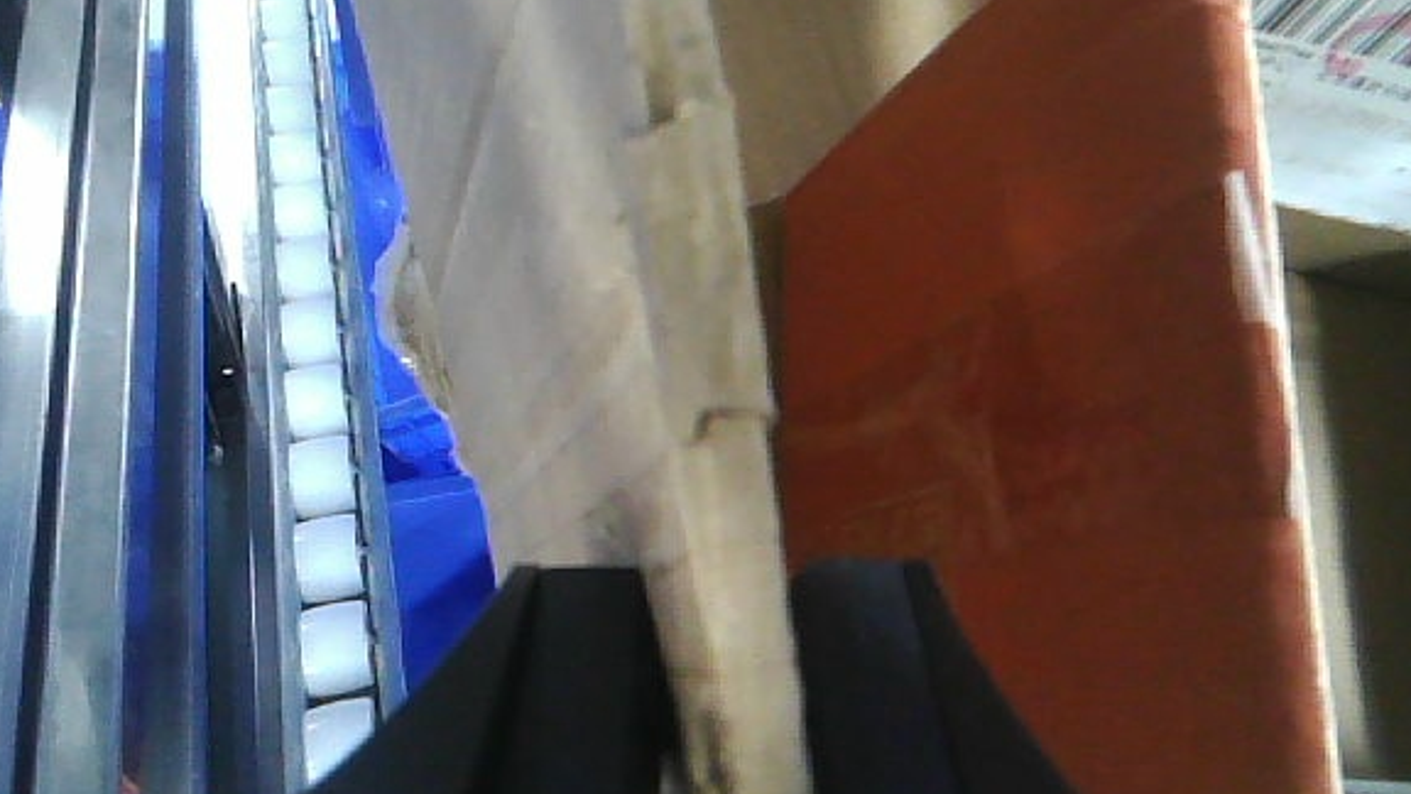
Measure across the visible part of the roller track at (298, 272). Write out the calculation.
Real size ≈ 3.7 cm
Edges: (263, 275), (358, 269)
Size in pixels = √((358 − 263)² + (275 − 269)²) = 95 px
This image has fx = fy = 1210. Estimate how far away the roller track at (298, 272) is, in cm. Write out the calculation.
Distance = focal length × real size / size in pixels = 1210 × 3.7 / 95 = 47.1 cm
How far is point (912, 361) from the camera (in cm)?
22.9
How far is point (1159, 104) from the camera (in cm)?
14.6
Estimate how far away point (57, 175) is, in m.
0.472
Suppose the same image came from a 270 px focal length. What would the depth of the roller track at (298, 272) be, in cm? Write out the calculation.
Distance = focal length × real size / size in pixels = 270 × 3.7 / 95 = 10.5 cm
